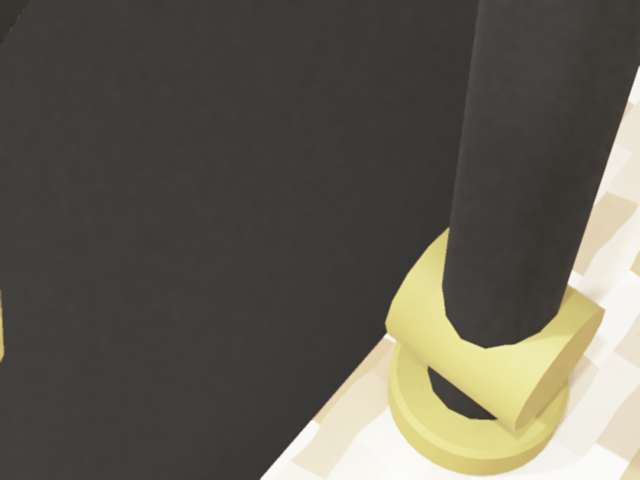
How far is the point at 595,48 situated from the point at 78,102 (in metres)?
1.622

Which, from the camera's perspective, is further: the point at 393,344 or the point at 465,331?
the point at 393,344

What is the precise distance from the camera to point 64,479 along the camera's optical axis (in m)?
1.542

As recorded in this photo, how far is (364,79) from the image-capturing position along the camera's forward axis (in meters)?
1.974

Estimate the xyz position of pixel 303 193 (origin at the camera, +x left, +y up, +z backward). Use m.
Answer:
(0.027, 0.077, -1.829)

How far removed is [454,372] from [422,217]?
116.8 cm

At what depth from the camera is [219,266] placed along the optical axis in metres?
1.745

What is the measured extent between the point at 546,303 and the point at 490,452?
14.6cm

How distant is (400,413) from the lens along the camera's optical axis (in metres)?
0.713

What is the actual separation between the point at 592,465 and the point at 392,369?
0.145 m

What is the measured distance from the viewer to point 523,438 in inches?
27.42

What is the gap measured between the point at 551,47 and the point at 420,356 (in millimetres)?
296

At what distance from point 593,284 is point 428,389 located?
169mm

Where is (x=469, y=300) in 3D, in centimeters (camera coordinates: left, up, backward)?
(-8.0, -3.2, -59.2)

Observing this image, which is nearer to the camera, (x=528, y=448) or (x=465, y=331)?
(x=465, y=331)

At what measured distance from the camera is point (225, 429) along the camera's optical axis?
5.209 feet

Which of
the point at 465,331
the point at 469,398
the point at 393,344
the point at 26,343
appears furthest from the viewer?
the point at 26,343

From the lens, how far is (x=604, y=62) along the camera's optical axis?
1.372 ft

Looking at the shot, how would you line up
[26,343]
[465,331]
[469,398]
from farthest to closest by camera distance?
[26,343] > [469,398] > [465,331]

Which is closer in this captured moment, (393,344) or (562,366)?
(562,366)

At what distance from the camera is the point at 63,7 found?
6.780 feet

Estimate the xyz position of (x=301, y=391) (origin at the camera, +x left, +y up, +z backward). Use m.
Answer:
(0.027, -0.223, -1.624)

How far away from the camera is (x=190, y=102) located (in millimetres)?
1938
